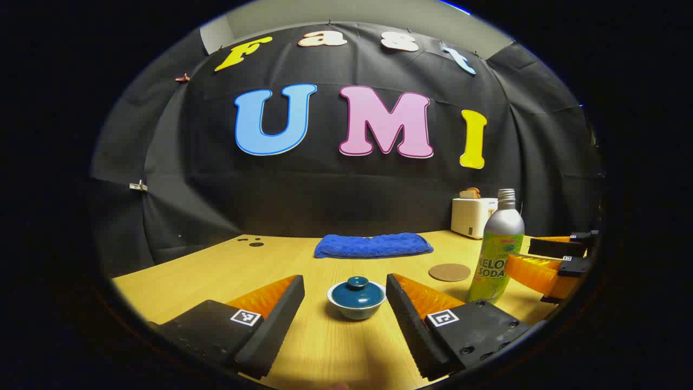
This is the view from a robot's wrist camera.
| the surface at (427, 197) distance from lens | 24.7 inches |
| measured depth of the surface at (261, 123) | 20.6 inches |
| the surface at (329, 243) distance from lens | 20.1 inches |
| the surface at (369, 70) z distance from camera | 20.6 inches |
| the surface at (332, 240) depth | 21.9 inches |
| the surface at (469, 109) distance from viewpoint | 21.2 inches |
